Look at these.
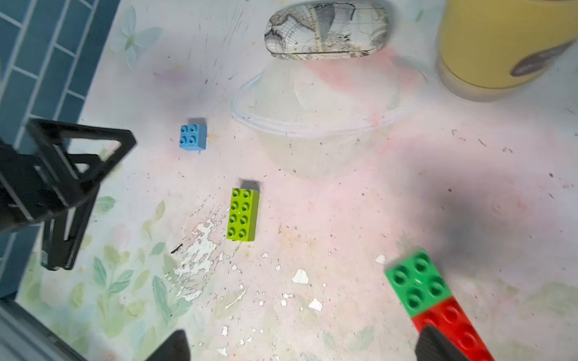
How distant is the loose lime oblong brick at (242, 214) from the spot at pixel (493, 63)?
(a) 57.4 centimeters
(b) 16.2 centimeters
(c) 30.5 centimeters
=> (c) 30.5 centimeters
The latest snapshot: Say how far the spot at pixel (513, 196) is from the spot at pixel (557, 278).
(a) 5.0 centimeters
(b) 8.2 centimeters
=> (b) 8.2 centimeters
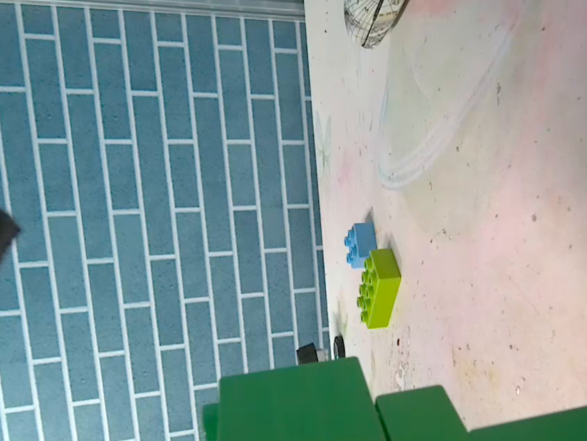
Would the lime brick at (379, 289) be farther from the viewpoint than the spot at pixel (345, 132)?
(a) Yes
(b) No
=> (b) No
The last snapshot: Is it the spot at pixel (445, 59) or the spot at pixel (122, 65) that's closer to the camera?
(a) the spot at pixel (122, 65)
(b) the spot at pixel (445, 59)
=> (b) the spot at pixel (445, 59)
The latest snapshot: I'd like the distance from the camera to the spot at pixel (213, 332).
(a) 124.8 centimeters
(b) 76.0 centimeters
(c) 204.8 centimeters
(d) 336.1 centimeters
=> (b) 76.0 centimeters
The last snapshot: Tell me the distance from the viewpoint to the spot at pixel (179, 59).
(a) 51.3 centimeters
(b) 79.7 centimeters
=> (b) 79.7 centimeters
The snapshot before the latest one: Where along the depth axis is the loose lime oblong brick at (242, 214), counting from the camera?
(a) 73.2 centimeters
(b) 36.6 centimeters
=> (b) 36.6 centimeters
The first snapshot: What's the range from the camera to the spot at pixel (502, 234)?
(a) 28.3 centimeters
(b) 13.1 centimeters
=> (a) 28.3 centimeters
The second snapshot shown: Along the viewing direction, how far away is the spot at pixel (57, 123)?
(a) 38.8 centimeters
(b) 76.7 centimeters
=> (b) 76.7 centimeters
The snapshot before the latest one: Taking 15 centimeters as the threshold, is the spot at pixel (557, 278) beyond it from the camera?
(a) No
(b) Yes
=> (b) Yes
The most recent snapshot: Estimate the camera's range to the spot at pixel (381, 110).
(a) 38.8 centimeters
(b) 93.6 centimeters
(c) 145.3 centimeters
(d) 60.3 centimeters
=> (a) 38.8 centimeters
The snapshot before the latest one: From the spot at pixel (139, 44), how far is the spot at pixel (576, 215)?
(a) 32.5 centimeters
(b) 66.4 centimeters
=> (b) 66.4 centimeters
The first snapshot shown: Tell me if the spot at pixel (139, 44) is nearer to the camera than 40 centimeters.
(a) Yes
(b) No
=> (b) No
